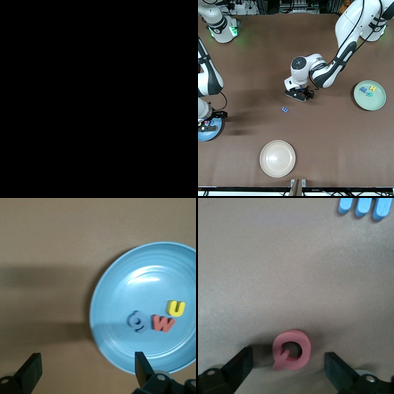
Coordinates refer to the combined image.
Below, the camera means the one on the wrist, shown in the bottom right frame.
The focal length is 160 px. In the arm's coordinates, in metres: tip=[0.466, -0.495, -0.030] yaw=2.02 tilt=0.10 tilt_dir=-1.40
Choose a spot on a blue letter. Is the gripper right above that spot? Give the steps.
Blue letter: at (366, 204)
Going straight down, the gripper lands at: (290, 356)
Gap right in the image ≈ 0.065 m
Gap up in the image ≈ 0.131 m
Image right, in the arm's axes = (cos(yaw), sin(yaw)) = (cos(2.02), sin(2.02)) = (-0.434, 0.901)
Image up, in the arm's axes = (-sin(yaw), cos(yaw)) = (-0.901, -0.434)
Move = gap right × image right + gap up × image up = 0.065 × (-0.434, 0.901) + 0.131 × (-0.901, -0.434) = (-0.146, 0.002) m
Goal = tip + move = (0.466, -0.495) + (-0.146, 0.002) = (0.320, -0.493) m
Distance to move = √((-0.146)² + 0.002²) = 0.146 m
Lined up (within 0.02 m)? 0.146 ≥ 0.02, so no
